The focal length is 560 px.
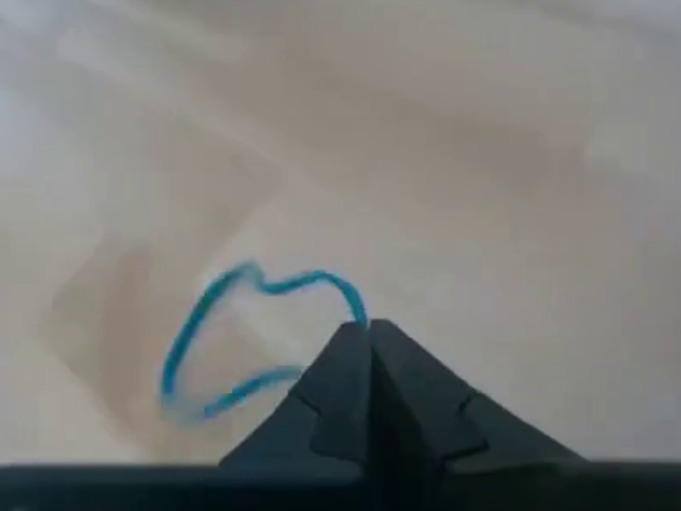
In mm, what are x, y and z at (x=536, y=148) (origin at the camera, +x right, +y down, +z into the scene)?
(56, -31, 165)

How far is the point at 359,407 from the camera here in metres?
0.070

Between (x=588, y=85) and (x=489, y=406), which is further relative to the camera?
(x=588, y=85)

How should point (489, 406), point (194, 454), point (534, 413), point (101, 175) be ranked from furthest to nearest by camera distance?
point (101, 175) → point (194, 454) → point (534, 413) → point (489, 406)

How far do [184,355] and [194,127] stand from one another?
0.097 metres

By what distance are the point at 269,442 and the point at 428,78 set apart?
158mm

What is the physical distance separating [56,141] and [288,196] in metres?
0.131

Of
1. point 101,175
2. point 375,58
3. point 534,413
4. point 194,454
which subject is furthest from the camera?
point 101,175

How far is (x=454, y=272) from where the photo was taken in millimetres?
155

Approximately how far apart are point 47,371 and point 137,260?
4.8 centimetres

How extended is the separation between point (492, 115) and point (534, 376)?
8.3 cm

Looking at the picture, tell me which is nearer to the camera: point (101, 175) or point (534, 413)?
point (534, 413)

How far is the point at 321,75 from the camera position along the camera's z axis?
211 millimetres

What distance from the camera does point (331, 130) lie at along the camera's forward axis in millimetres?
195

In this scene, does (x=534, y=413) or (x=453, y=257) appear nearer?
(x=534, y=413)

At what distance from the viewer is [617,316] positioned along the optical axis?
0.136m

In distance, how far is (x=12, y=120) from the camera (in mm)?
271

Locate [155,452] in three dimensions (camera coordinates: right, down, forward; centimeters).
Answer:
(-5.3, 5.6, 15.8)

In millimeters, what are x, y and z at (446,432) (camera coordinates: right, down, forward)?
(12, 20, 65)

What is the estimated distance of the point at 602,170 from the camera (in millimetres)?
155

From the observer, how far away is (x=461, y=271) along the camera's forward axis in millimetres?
154

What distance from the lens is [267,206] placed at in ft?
0.617

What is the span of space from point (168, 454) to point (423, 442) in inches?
4.33
